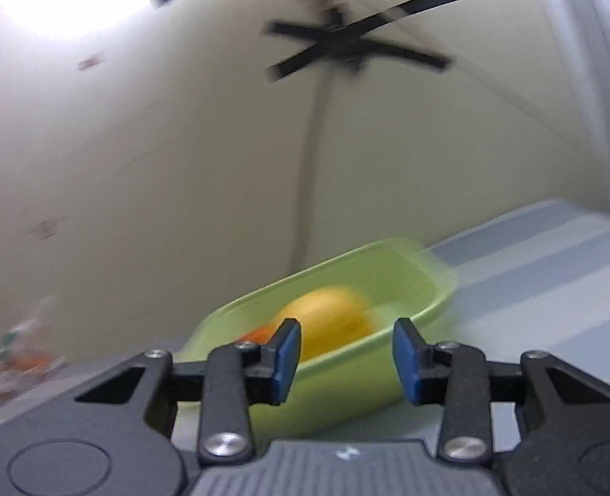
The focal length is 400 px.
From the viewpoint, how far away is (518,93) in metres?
0.413

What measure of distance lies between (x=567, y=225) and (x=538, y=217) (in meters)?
0.052

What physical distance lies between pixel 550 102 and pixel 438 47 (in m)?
0.155

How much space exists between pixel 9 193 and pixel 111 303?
0.264 m

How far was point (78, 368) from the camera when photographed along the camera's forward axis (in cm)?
52.1

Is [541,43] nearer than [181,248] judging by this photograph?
Yes

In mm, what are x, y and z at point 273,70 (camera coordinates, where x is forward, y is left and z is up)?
(447, 40, 208)

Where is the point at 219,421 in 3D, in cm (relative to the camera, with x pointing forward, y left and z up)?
(6.3, 1.5, -2.9)

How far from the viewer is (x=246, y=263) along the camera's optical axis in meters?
0.517

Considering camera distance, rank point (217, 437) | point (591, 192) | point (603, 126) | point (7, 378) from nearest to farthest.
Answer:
point (217, 437), point (603, 126), point (591, 192), point (7, 378)

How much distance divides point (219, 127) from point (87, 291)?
329 millimetres

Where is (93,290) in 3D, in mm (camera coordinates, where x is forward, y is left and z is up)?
(564, 327, -66)

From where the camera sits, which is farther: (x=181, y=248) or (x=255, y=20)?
(x=181, y=248)

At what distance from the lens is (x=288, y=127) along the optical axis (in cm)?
46.4

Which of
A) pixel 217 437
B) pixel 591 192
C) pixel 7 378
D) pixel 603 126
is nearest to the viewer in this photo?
pixel 217 437

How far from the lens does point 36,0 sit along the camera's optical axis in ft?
1.481

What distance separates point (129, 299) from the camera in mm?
557

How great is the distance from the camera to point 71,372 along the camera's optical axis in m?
0.511

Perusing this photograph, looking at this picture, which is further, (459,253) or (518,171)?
(518,171)

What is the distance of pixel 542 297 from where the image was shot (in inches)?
9.04

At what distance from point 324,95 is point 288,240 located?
0.181 metres

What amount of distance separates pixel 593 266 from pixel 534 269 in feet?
0.159

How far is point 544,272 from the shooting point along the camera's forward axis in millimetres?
258
